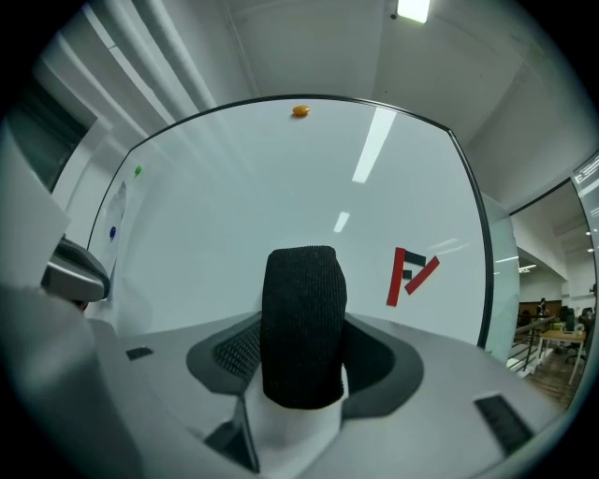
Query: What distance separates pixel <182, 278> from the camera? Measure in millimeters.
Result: about 140 millimeters
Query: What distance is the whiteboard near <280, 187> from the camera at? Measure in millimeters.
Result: about 158 millimeters
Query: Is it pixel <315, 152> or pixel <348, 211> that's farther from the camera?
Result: pixel <315, 152>
